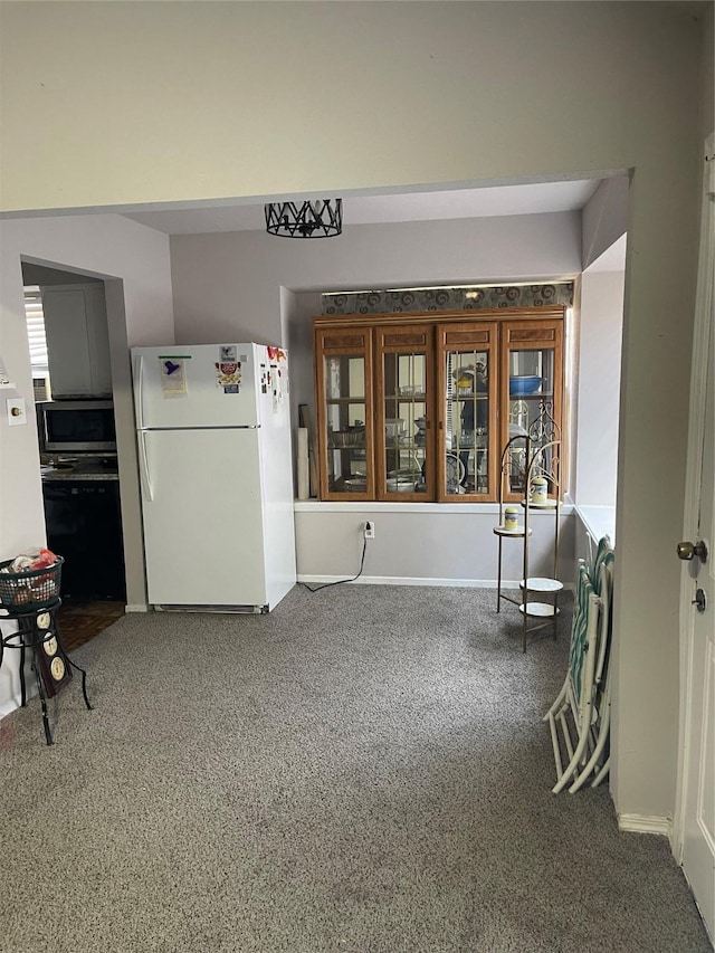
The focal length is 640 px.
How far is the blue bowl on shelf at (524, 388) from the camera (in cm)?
431.6
